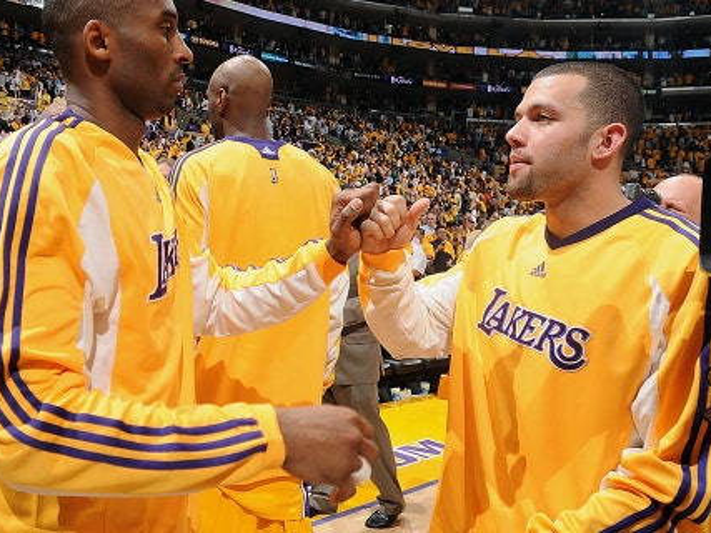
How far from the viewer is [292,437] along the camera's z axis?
3.96 feet

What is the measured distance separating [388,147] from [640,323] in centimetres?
2750

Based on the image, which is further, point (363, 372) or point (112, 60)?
point (363, 372)

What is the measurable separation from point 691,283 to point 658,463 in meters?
0.39

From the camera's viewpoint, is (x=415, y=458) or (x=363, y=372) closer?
(x=363, y=372)

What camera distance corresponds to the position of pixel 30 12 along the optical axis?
77.9 feet

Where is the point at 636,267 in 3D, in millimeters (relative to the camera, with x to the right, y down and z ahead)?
(640, 2, 1758)

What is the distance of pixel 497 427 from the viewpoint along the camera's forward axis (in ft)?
6.15

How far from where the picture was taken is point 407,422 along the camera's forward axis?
6.89m

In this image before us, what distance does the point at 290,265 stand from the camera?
206 cm

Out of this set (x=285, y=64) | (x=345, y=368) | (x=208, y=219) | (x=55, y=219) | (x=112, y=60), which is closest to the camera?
(x=55, y=219)

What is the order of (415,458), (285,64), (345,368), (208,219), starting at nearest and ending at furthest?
(208,219)
(345,368)
(415,458)
(285,64)

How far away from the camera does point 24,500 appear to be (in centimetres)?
134

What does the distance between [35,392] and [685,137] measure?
3633 cm

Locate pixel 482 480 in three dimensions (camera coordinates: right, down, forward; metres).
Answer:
(0.31, 0.53, 1.89)

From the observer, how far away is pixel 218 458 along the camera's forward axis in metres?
1.17

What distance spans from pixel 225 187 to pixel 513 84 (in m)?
35.3

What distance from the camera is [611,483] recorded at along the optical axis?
5.24 ft

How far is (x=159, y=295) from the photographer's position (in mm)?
1486

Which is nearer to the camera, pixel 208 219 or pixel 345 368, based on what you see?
pixel 208 219

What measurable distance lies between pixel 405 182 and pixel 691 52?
57.7ft

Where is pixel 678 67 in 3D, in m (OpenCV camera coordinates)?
(14.90, -9.22, 35.80)

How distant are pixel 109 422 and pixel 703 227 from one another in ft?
3.17
